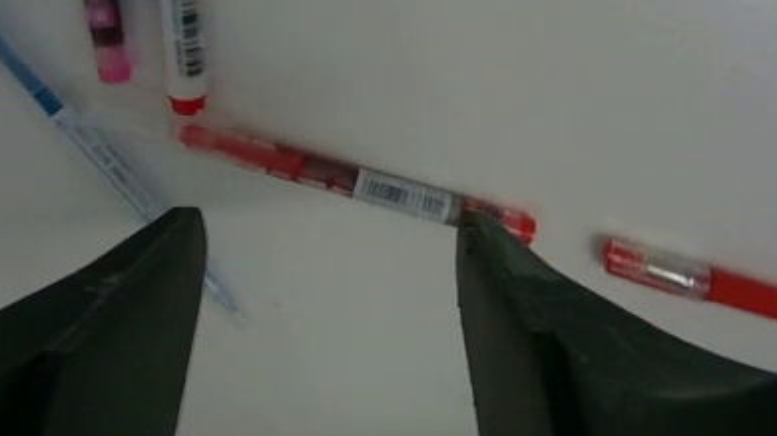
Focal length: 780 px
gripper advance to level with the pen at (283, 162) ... 6 cm
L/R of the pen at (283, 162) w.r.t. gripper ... left
